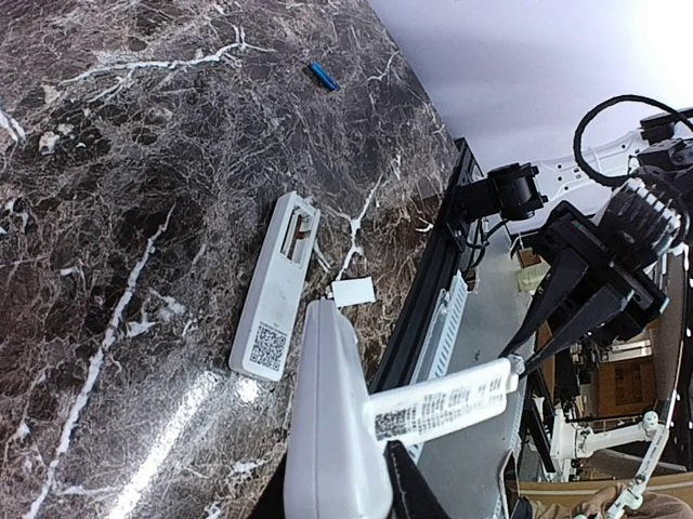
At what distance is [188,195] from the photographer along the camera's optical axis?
0.248 metres

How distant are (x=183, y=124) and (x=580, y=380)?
14.101 feet

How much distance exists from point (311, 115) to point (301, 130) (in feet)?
0.096

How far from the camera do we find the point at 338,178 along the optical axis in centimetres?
38.0

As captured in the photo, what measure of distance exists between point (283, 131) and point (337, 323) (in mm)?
275

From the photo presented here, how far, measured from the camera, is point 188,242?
0.241m

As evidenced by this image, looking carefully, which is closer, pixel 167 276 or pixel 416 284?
pixel 167 276

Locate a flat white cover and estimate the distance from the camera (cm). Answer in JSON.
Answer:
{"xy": [352, 292], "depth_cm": 35.4}

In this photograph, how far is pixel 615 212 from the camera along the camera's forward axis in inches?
5.24

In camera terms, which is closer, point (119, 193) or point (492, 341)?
point (119, 193)

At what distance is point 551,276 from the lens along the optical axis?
0.203 m

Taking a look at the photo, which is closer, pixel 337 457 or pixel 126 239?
pixel 337 457

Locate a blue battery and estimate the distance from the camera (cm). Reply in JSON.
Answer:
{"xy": [323, 75], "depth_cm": 38.9}

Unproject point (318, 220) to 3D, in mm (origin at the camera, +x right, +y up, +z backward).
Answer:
(-17, 38, -345)

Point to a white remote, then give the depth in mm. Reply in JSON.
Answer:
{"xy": [330, 421], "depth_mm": 72}

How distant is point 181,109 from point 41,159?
116 millimetres

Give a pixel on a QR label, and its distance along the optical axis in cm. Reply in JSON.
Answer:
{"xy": [269, 346], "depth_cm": 24.8}

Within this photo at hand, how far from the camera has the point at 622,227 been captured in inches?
5.43

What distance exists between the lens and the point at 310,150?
356 mm

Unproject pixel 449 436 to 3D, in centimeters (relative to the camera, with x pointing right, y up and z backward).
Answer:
(15.1, -23.5, -44.4)

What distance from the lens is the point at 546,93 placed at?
612 millimetres
